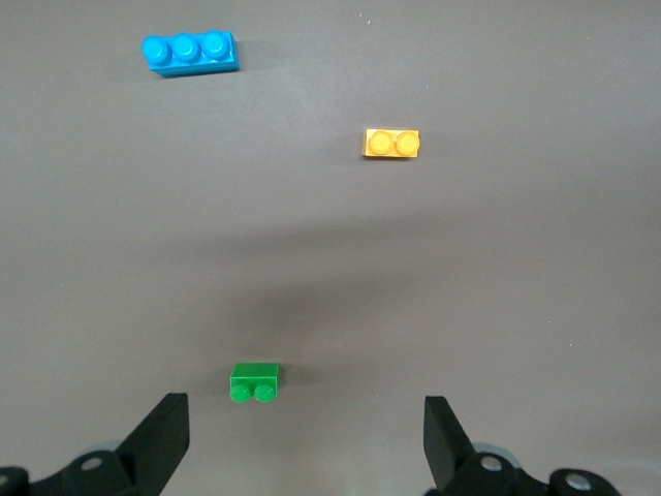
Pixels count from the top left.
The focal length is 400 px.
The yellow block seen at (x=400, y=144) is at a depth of 460 millimetres.
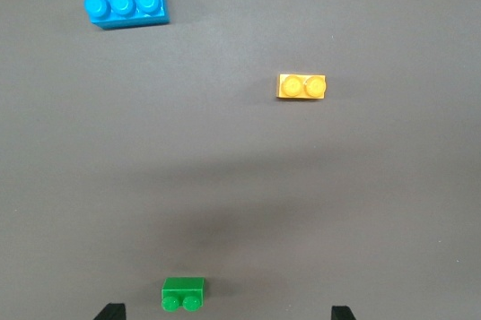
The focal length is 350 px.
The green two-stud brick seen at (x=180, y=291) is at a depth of 543 millimetres.
